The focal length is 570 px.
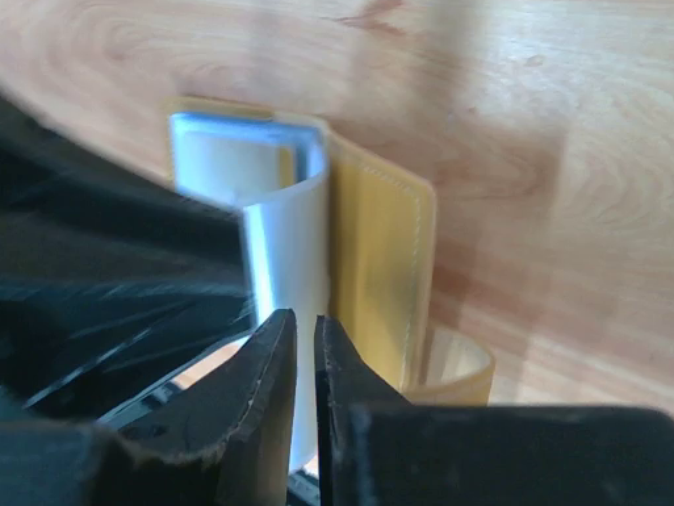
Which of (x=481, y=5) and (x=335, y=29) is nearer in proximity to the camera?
(x=481, y=5)

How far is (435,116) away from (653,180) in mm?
62

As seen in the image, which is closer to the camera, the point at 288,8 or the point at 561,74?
the point at 561,74

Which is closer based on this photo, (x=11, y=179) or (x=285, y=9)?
(x=11, y=179)

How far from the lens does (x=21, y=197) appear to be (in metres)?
0.127

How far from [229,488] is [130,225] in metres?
0.096

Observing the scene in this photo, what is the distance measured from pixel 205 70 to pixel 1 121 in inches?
4.20

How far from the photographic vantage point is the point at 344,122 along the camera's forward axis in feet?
0.628

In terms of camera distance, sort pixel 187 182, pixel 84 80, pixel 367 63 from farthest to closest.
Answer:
1. pixel 84 80
2. pixel 187 182
3. pixel 367 63

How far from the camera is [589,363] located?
168 millimetres

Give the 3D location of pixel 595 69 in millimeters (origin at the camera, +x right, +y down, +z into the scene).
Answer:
(65, -46, 142)

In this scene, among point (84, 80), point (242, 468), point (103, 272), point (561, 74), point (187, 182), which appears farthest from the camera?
point (84, 80)

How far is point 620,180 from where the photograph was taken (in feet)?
0.483

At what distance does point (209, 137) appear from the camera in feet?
0.700

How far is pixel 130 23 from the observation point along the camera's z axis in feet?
0.780

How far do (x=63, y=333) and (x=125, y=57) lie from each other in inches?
5.94

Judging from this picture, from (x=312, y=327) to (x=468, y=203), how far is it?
0.061 metres

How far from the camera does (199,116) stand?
223mm

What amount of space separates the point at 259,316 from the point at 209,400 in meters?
0.070

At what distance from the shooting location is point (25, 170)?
12.6 centimetres

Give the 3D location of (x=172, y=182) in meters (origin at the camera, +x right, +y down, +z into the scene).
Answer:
(-0.074, -0.032, 0.251)

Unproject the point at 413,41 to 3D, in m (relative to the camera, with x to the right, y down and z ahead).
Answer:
(0.023, -0.063, 0.168)

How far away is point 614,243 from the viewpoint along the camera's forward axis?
0.503 ft
